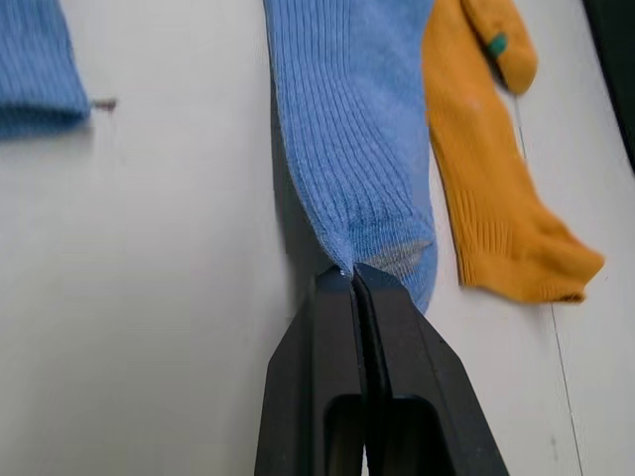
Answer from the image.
* **closest to lens, the blue sock at <351, 149> or the point at <42, 106>:** the point at <42, 106>
* **closest to lens, the point at <223, 81> or the point at <42, 245>:** the point at <42, 245>
* **closest to lens, the point at <339, 91> or the point at <452, 248>:** the point at <339, 91>
* **the point at <198, 152> camera depth:** 10.9 centimeters
* **the point at <252, 38> z distance from camera:** 12.9 centimeters
